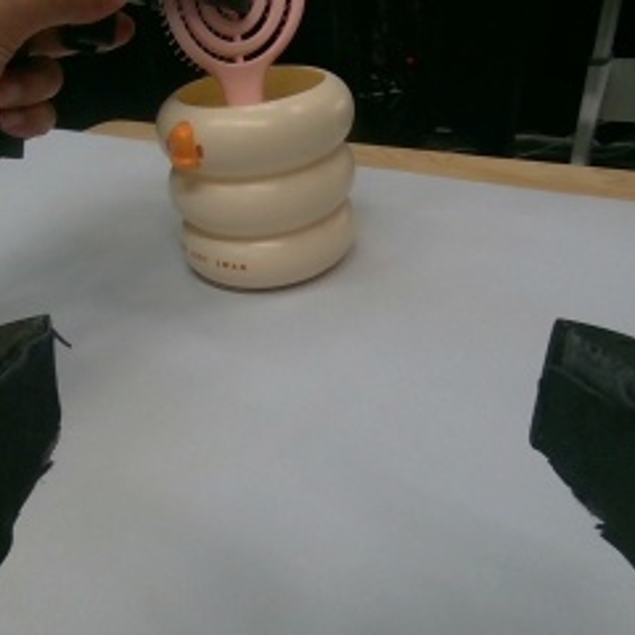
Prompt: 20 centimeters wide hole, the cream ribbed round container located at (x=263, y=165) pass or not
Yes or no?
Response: Yes.

